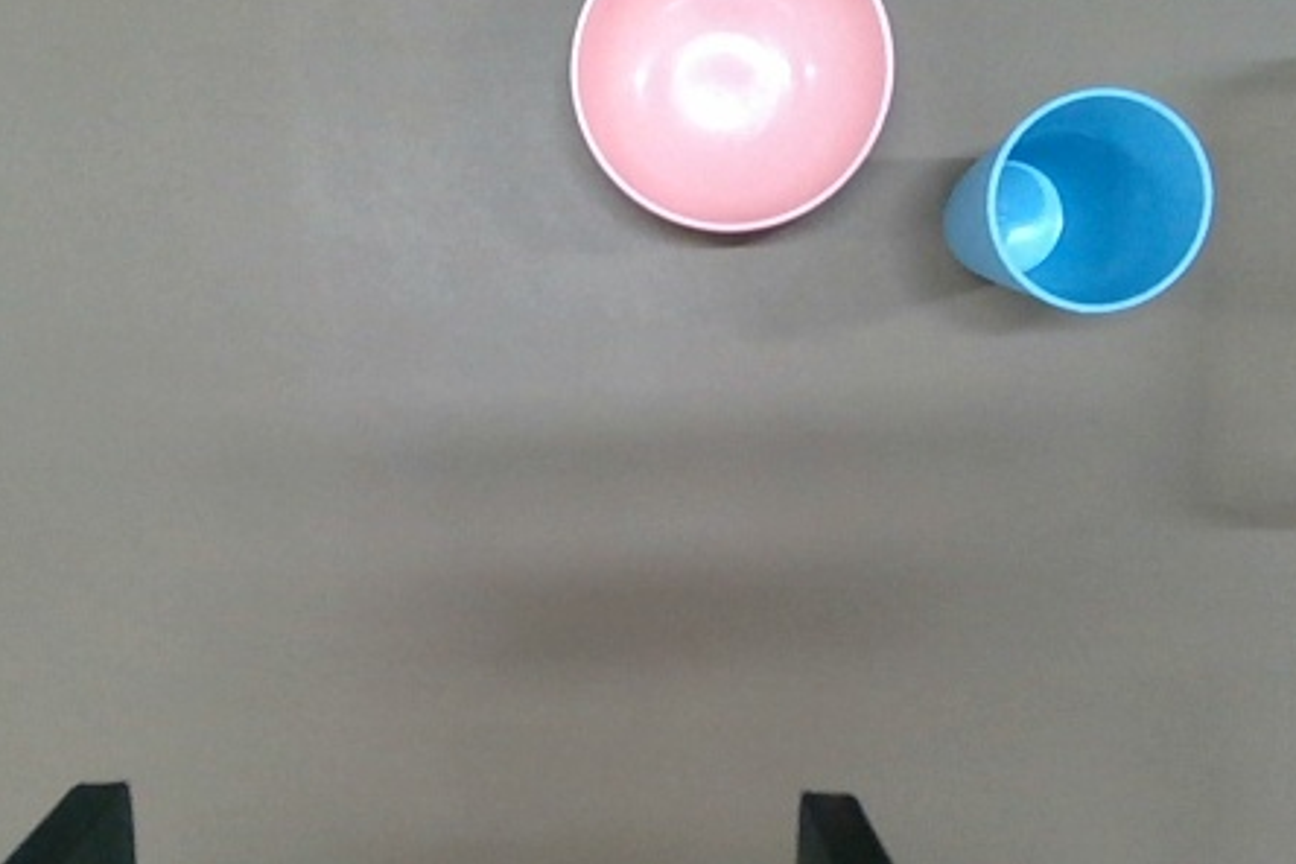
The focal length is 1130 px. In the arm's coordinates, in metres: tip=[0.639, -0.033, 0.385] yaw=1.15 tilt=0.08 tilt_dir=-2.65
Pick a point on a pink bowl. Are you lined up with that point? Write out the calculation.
Pink bowl: at (734, 36)
Spot straight below the gripper: (568, 472)
Gap right in the picture ≈ 0.078 m
Gap up in the picture ≈ 0.198 m
Picture right, in the arm's axes = (cos(yaw), sin(yaw)) = (cos(1.15), sin(1.15)) = (0.408, 0.913)
Picture up, in the arm's axes = (-sin(yaw), cos(yaw)) = (-0.913, 0.408)
Move = gap right · picture right + gap up · picture up = 0.078 · (0.408, 0.913) + 0.198 · (-0.913, 0.408) = (-0.149, 0.152) m
Goal = tip + move = (0.639, -0.033) + (-0.149, 0.152) = (0.490, 0.119) m
Distance to move = √((-0.149)² + 0.152²) = 0.213 m
Lined up (within 0.02 m)? 0.213 ≥ 0.02, so no
